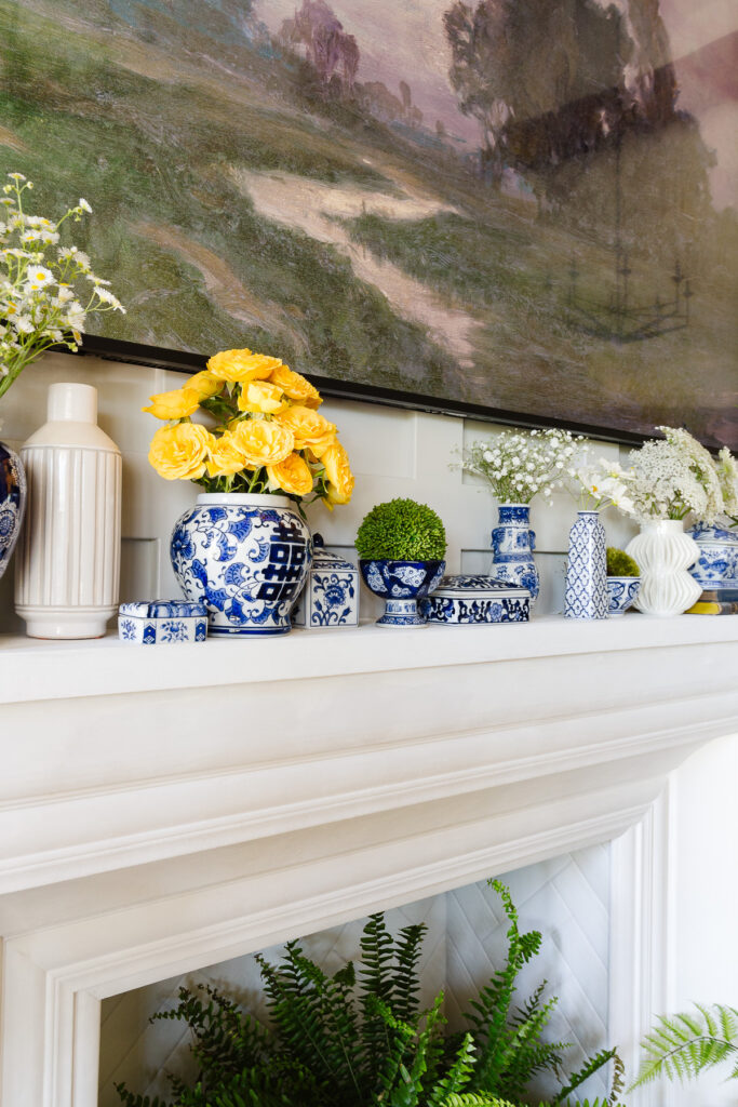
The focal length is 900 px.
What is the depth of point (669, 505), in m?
1.786
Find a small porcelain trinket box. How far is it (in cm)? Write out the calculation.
Position in the image: (475, 602)
Endpoints: (419, 603), (528, 601)
Size in pixels = √((528 - 419)² + (603 - 601)²) = 109 px
Actual size ≈ 16.3 cm
Depth = focal length · actual size / size in pixels = 900 · 16.3 / 109 = 134.6 cm
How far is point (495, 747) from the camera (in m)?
1.277
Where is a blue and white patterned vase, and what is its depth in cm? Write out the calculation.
Position in the image: (242, 560)
Endpoints: (213, 493), (274, 634)
Size in pixels = √((274 - 213)² + (634 - 493)²) = 154 px
Actual size ≈ 18.9 cm
Depth = focal length · actual size / size in pixels = 900 · 18.9 / 154 = 110.5 cm
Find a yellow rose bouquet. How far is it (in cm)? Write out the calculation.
Position in the image: (249, 431)
Endpoints: (151, 403), (347, 461)
Size in pixels = √((347 - 151)² + (461 - 403)²) = 204 px
Actual size ≈ 25.8 cm
Depth = focal length · actual size / size in pixels = 900 · 25.8 / 204 = 113.8 cm
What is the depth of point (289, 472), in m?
1.135
